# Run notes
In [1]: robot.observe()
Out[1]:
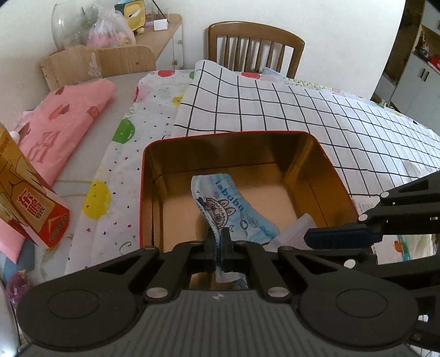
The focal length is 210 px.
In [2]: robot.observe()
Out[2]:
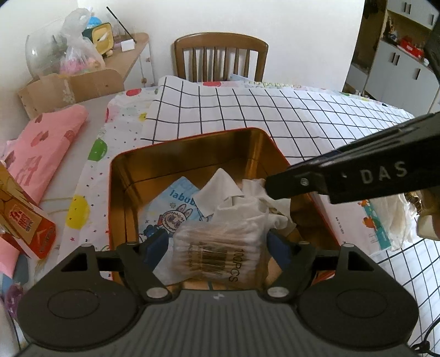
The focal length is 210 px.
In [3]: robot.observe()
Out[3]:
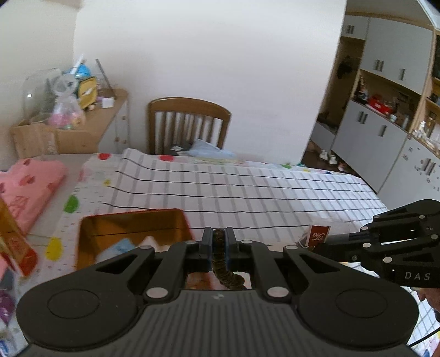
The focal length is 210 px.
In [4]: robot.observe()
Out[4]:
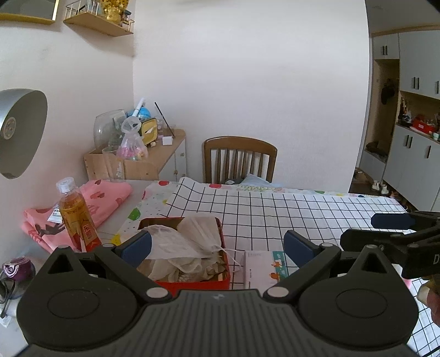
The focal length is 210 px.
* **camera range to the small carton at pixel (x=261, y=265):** 15.0 inches
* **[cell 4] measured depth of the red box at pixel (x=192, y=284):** 11.8 inches
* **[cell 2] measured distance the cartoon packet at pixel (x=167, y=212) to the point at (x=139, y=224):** 1.4 inches
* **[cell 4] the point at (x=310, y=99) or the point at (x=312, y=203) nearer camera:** the point at (x=312, y=203)
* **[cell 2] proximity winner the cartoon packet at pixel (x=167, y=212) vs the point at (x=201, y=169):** the cartoon packet at pixel (x=167, y=212)
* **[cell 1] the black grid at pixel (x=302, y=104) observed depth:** 13.8 inches
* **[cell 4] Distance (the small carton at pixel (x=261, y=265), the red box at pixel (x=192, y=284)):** 5.9 inches
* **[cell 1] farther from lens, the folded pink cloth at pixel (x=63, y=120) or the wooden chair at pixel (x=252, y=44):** the wooden chair
